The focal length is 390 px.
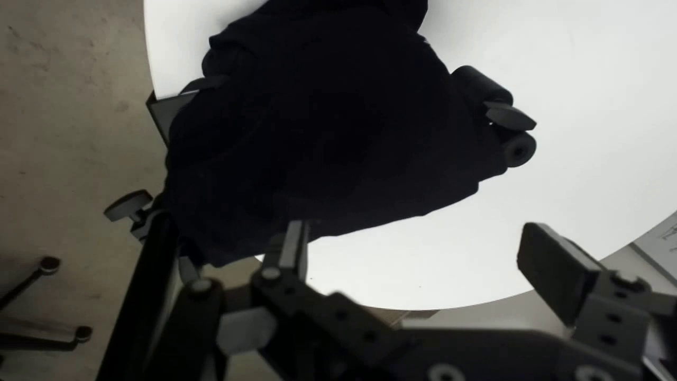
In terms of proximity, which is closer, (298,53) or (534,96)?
(298,53)

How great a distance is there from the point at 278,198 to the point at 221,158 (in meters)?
0.050

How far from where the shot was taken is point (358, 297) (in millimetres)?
690

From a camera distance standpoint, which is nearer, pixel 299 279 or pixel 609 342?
pixel 609 342

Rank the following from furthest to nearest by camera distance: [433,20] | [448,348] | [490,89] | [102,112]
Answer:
[102,112] > [433,20] > [490,89] > [448,348]

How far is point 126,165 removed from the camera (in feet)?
4.070

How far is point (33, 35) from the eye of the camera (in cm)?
100.5

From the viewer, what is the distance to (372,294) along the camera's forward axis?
0.690 metres

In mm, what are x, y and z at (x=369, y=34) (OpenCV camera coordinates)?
(23, -125, 308)

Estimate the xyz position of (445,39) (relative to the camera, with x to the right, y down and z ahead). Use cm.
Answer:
(11.7, -17.1, 43.7)

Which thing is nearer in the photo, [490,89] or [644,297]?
[644,297]

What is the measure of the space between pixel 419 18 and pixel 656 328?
357 millimetres

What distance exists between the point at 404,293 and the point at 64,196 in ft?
3.844

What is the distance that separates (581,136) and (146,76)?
1081mm

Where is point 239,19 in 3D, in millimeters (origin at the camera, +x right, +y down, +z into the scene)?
(-100, -170, 383)

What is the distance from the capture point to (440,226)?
0.612 m

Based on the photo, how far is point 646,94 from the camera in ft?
1.696

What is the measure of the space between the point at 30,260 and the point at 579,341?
5.726 feet

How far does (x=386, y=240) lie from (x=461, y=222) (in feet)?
0.399

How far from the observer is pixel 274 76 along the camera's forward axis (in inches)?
11.77

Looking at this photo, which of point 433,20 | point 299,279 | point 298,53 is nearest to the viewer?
point 299,279

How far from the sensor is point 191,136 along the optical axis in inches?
11.19

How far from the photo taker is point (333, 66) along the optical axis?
0.291 meters
